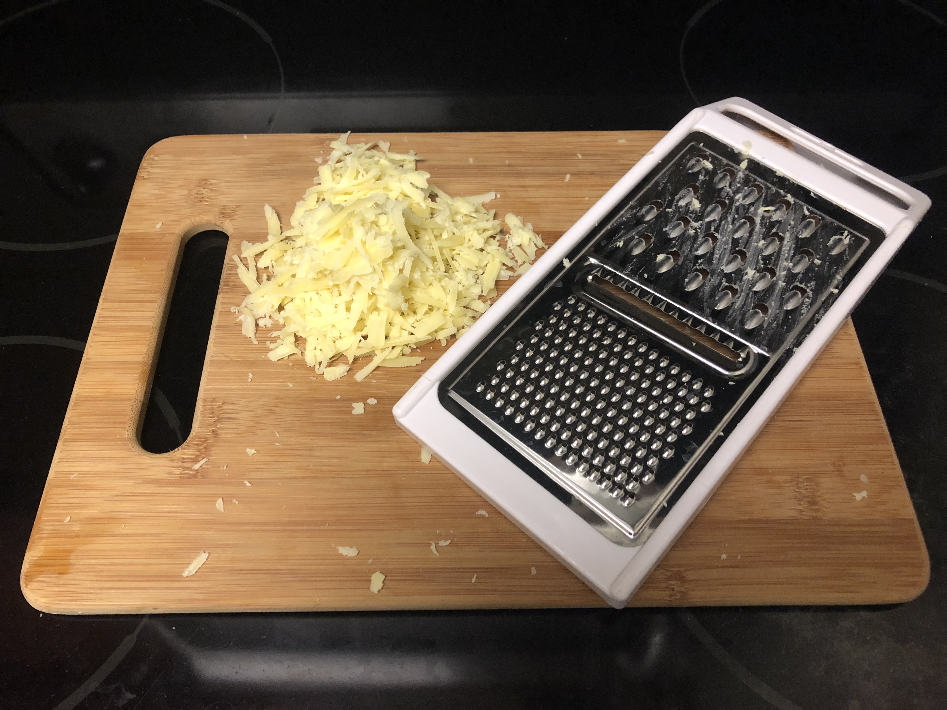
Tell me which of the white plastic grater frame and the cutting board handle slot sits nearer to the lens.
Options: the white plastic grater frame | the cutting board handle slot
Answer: the white plastic grater frame
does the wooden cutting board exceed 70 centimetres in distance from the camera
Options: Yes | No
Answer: No
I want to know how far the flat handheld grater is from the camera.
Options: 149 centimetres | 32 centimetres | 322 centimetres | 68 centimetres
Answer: 32 centimetres
